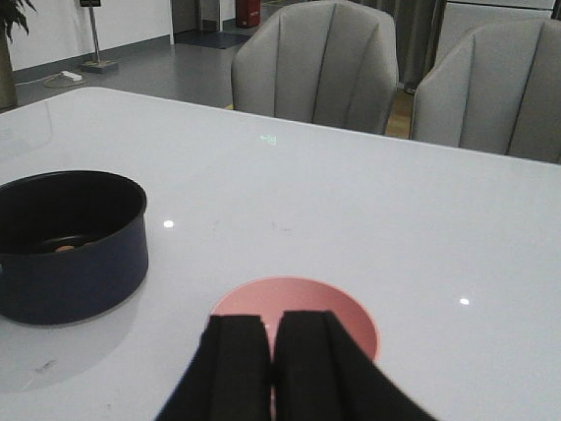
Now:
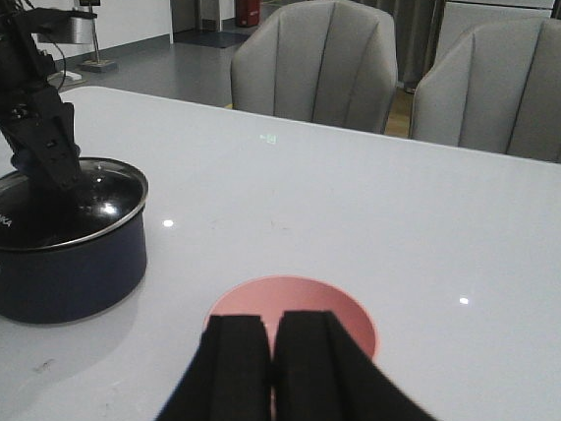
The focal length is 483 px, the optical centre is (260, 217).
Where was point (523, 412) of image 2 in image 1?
[524, 413]
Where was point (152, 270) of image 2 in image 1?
[154, 272]
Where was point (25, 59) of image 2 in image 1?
moved
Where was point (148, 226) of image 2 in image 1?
[149, 227]
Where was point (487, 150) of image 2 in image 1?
[488, 150]
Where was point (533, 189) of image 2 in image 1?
[534, 190]
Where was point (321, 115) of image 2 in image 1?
[322, 116]
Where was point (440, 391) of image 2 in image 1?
[441, 392]
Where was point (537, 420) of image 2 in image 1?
out of view
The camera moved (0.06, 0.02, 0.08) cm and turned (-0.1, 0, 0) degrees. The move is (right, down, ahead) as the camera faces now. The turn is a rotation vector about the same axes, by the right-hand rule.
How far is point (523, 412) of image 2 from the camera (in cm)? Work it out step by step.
Match in image 1: (524, 413)
Lens distortion: small
Without the rotation = (524, 413) rotated by (0.1, 0, 0) degrees = (524, 412)
Shift in x = 524 − 523 = 1 px, too small to triangulate
Depth by eye ≈ 38.2 cm
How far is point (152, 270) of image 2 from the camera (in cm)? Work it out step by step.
Match in image 1: (154, 272)
Lens distortion: small
Without the rotation = (154, 272) rotated by (0.1, 0, 0) degrees = (154, 271)
Shift in x = 154 − 152 = 2 px, too small to triangulate
Depth by eye ≈ 52.9 cm
